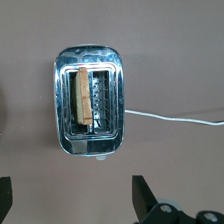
how far from the toaster seen at (89,145) are the gripper tips right now
Use mm.
About 301mm.

The toast seen at (83,95), left or right of the fingertips, and how much in mm?
Right 9mm.

How far forward along the gripper's pointing direction does the toast seen at (83,95) sit relative to the gripper's fingertips in mm?
About 247mm.

